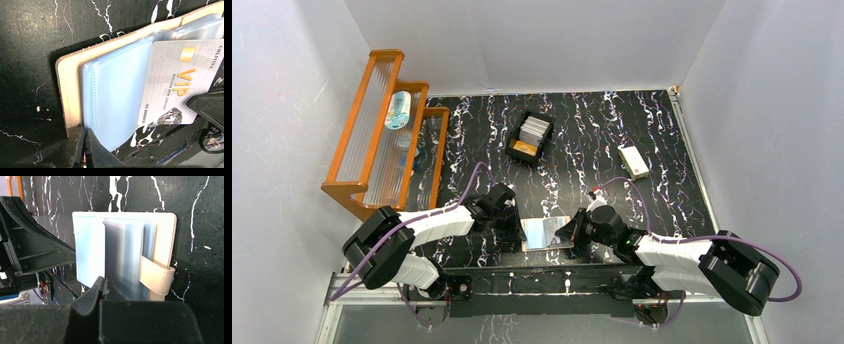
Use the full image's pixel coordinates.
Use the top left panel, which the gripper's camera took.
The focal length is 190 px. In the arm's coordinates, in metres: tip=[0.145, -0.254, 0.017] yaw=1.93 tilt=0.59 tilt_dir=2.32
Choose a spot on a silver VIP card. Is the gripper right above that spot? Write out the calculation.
Silver VIP card: at (177, 78)
Spot straight below the gripper: (80, 126)
Gap right in the picture ≈ 0.075 m
Gap up in the picture ≈ 0.032 m
Picture right, in the arm's axes = (cos(yaw), sin(yaw)) = (cos(1.93), sin(1.93)) = (-0.352, 0.936)
Picture up, in the arm's axes = (-sin(yaw), cos(yaw)) = (-0.936, -0.352)
Move = gap right · picture right + gap up · picture up = 0.075 · (-0.352, 0.936) + 0.032 · (-0.936, -0.352) = (-0.056, 0.059) m
Goal = tip + move = (0.145, -0.254) + (-0.056, 0.059) = (0.089, -0.195) m
Distance to move = √((-0.056)² + 0.059²) = 0.081 m
Lined up (within 0.02 m)? 0.081 ≥ 0.02, so no
